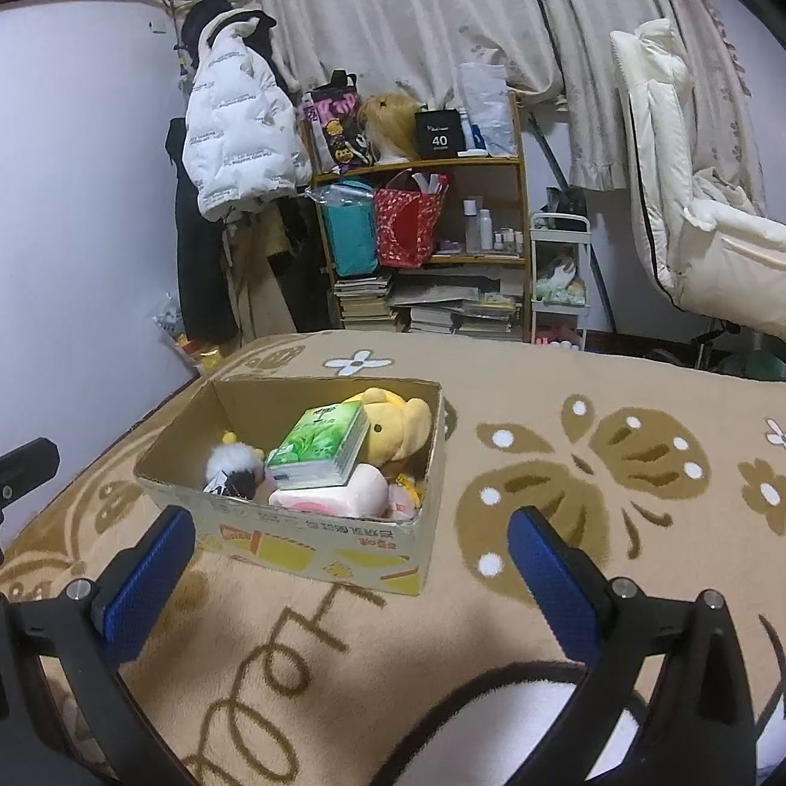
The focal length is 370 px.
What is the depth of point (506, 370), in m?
0.515
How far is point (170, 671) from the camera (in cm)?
22.2
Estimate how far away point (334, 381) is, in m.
0.343
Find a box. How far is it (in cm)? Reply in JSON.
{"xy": [377, 555], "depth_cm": 23.9}
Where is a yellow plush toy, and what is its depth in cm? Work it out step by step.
Location: (401, 424)
Endpoints: (384, 389), (404, 458)
Size in the image = sqrt((404 - 384)^2 + (458 - 389)^2) = 72 px
Physical size ≈ 6.1 cm
Depth = focal length * physical size / size in the image = 370 * 6.1 / 72 = 31.3 cm
